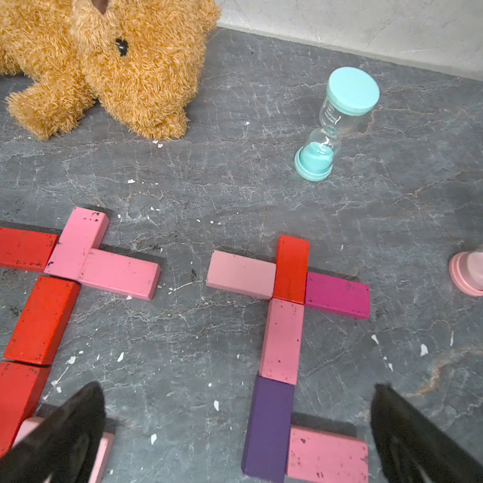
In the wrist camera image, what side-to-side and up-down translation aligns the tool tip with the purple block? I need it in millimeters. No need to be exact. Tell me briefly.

19mm to the right and 117mm down in the gripper frame.

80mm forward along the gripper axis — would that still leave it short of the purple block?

No

